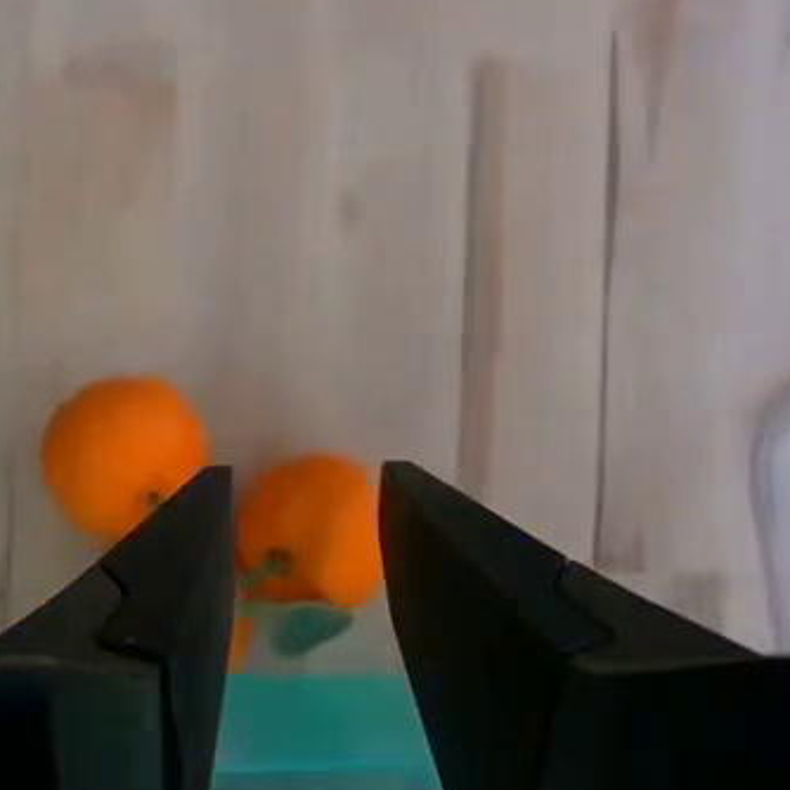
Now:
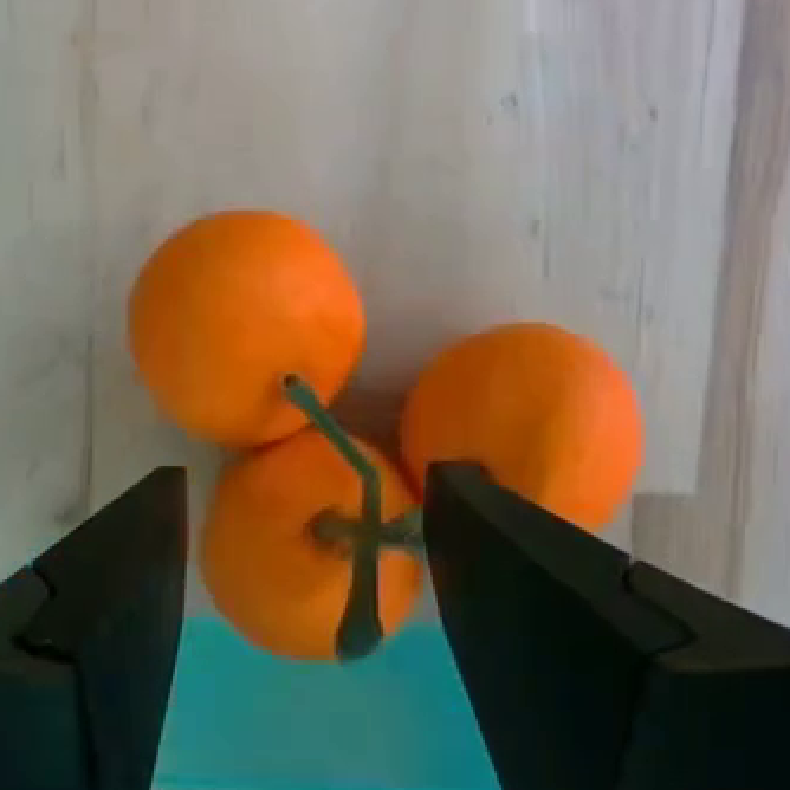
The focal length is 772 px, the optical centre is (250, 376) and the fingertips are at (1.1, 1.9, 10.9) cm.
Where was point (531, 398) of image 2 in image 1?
[317, 506]
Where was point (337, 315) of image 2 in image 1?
[189, 449]
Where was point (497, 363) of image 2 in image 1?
[297, 482]
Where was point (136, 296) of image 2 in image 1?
[46, 437]
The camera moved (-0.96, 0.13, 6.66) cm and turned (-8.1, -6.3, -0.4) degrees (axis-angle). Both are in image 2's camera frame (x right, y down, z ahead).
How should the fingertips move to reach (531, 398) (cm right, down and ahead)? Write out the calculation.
In image 1: (317, 506)
Lens distortion: small
Without the rotation = (317, 506) rotated by (8.1, 6.3, 0.4) degrees = (402, 397)
Disparity in x = 402 - 531 = -129 px
Pixels from centre = 402 - 250 = 152 px
Depth = (focal length · move right - pixels from centre · move ahead) / disparity = (772 · (-0.96) - 152 · 6.66) / (-129) = (-741.12 - 1012.32) / (-129) = -1753.44 / (-129) = 13.6 cm
Right of the camera = (x - centre x) · depth / focal length = (531 - 250) · 13.6 / 772 = 5.0 cm
Down from the camera = (y - centre y) · depth / focal length = (398 - 376) · 13.6 / 772 = 0.4 cm
From the fingertips = (right, down, depth) - fingertips = (5.0, 0.4, 13.6) - (1.1, 1.9, 10.9) = (3.9, -1.5, 2.7) cm
Between the fingers? no
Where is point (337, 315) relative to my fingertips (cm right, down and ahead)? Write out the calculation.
In image 1: (189, 449)
Lens distortion: small
Without the rotation = (189, 449) rotated by (8.1, 6.3, 0.4) degrees = (274, 339)
Disparity in x = 274 - 337 = -63 px
Pixels from centre = 274 - 250 = 24 px
Depth = (focal length · move right - pixels from centre · move ahead) / disparity = (772 · (-0.96) - 24 · 6.66) / (-63) = (-741.12 - 159.84) / (-63) = -900.96 / (-63) = 14.3 cm
Right of the camera = (x - centre x) · depth / focal length = (337 - 250) · 14.3 / 772 = 1.6 cm
Down from the camera = (y - centre y) · depth / focal length = (315 - 376) · 14.3 / 772 = -1.1 cm
From the fingertips = (right, down, depth) - fingertips = (1.6, -1.1, 14.3) - (1.1, 1.9, 10.9) = (0.5, -3.0, 3.4) cm
Between the fingers? no
